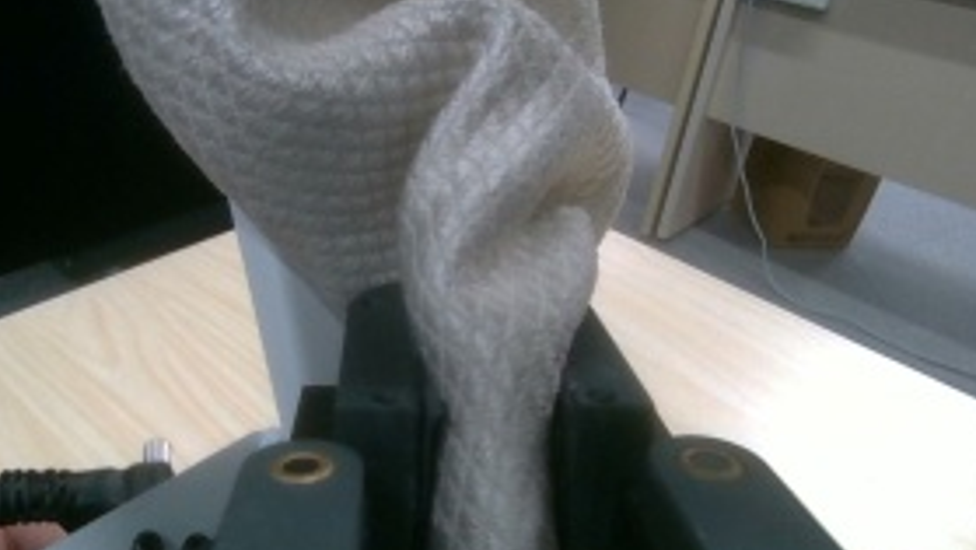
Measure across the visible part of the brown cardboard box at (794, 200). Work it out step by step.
Physical size ≈ 27.1 cm
Edges: (749, 185), (858, 223)
Size in pixels = sqrt((858 - 749)^2 + (223 - 185)^2) = 115 px
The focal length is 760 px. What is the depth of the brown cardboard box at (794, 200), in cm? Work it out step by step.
Distance = focal length * physical size / size in pixels = 760 * 27.1 / 115 = 179.1 cm
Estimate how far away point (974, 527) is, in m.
0.367
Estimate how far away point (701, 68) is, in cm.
159.9
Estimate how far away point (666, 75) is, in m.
1.686
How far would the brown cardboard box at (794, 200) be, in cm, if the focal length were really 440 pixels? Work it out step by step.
Distance = focal length * physical size / size in pixels = 440 * 27.1 / 115 = 103.7 cm
